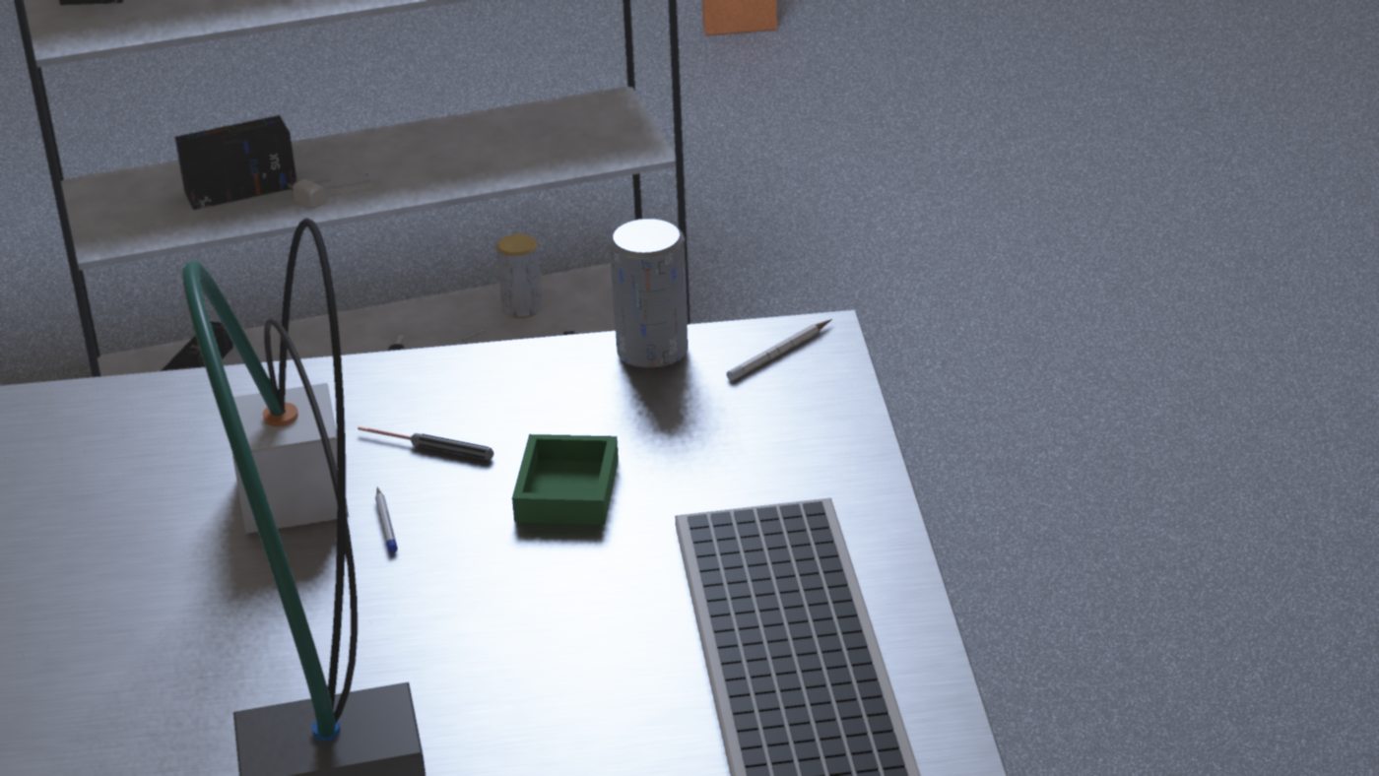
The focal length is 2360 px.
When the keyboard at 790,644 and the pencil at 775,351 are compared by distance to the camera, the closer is the keyboard.
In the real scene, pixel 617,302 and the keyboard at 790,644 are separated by 0.45 m, point to point.
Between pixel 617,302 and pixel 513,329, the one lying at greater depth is pixel 513,329.
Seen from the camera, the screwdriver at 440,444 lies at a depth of 2.03 m.
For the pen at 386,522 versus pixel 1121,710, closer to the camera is the pen at 386,522.
